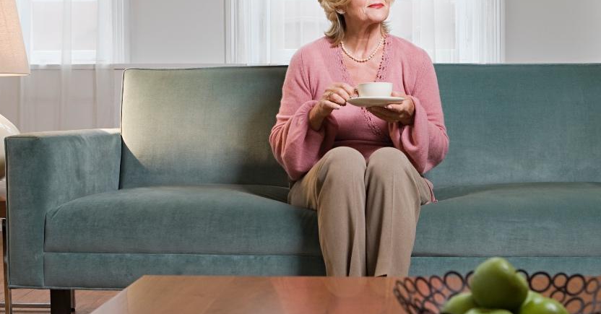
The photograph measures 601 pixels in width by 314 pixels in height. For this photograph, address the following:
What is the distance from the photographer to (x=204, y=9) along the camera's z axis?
14.2ft

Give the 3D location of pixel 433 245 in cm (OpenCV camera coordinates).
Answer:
(34, 23, 201)

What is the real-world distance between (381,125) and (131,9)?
247 centimetres

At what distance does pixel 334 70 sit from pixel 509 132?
0.64 meters

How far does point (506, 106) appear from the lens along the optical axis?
257 cm

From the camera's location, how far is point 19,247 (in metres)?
2.17

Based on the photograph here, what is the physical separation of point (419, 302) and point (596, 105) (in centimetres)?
184

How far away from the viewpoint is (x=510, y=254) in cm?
200

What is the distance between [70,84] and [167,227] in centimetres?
246

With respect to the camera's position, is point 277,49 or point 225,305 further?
point 277,49

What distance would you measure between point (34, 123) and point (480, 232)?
3.05 m

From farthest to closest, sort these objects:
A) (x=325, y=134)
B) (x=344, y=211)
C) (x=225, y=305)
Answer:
(x=325, y=134), (x=344, y=211), (x=225, y=305)

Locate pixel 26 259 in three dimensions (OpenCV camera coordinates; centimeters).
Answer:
(-73, 27, 217)

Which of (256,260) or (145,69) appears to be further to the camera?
(145,69)

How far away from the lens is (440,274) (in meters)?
2.00

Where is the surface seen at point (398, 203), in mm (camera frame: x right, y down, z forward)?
(235, 111, 1889)

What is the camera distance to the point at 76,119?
436 centimetres

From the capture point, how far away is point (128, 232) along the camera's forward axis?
2.12 metres

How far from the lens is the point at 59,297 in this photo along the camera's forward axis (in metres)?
2.24

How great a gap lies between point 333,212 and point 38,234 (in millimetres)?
827

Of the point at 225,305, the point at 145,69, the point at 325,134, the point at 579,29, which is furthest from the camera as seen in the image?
the point at 579,29

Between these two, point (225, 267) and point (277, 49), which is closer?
point (225, 267)

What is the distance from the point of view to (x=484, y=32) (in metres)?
4.17
